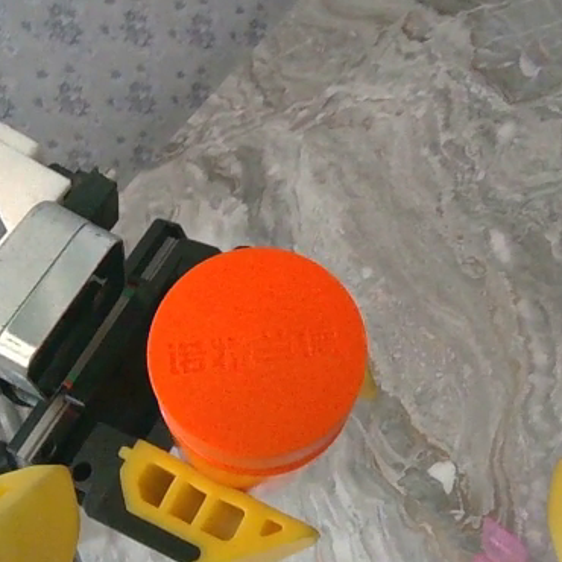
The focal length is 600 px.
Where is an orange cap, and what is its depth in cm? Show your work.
Position in the image: (258, 347)
Endpoints: (155, 316), (353, 401)
Apparent span = √((353 − 155)² + (401 − 316)²) = 215 px
True span ≈ 4.8 cm
Distance from the camera = focal length × true span ÷ apparent span = 600 × 4.8 ÷ 215 = 13.4 cm
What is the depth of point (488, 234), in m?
0.478
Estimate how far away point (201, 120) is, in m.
0.732
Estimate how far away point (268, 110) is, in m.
0.679
